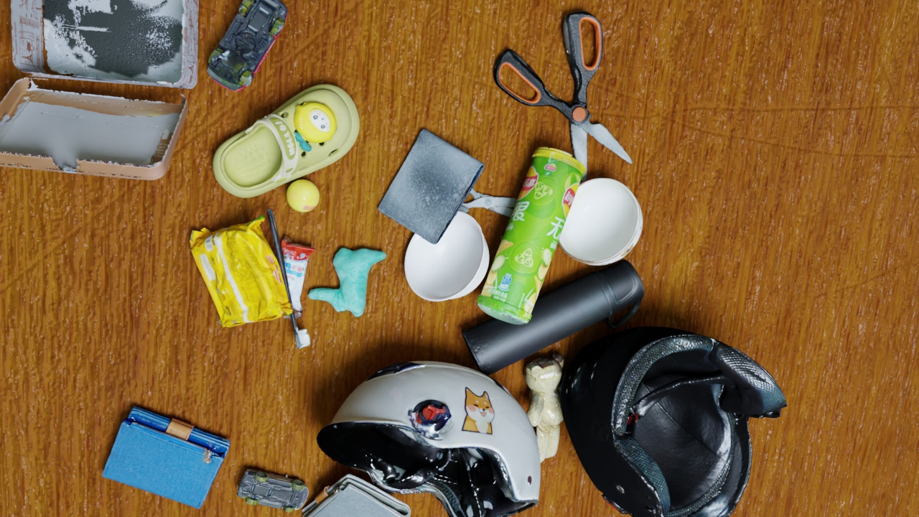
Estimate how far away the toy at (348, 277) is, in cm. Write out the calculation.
Opposite edges: (364, 248), (339, 312)
Real size parallel to the image plane ≈ 8.9 cm
Size in the image = √((364 − 339)² + (312 − 248)²) = 69 px
Focal length ≈ 660 px
Distance = focal length × real size ÷ size in the image = 660 × 8.9 ÷ 69 = 85.1 cm
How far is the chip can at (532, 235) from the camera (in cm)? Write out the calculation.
Opposite edges: (562, 150), (500, 319)
Real size parallel to the image plane ≈ 22.8 cm
Size in the image = √((562 − 500)² + (319 − 150)²) = 180 px
Distance = focal length × real size ÷ size in the image = 660 × 22.8 ÷ 180 = 83.6 cm
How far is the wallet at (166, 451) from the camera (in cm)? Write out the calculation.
Opposite edges: (115, 438), (217, 473)
Real size parallel to the image plane ≈ 13.9 cm
Size in the image = √((217 − 115)² + (473 − 438)²) = 108 px
Distance = focal length × real size ÷ size in the image = 660 × 13.9 ÷ 108 = 84.9 cm
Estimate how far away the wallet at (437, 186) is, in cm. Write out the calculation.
Opposite edges: (453, 145), (405, 227)
Real size parallel to the image plane ≈ 12.0 cm
Size in the image = √((453 − 405)² + (227 − 145)²) = 95 px
Distance = focal length × real size ÷ size in the image = 660 × 12.0 ÷ 95 = 83.4 cm
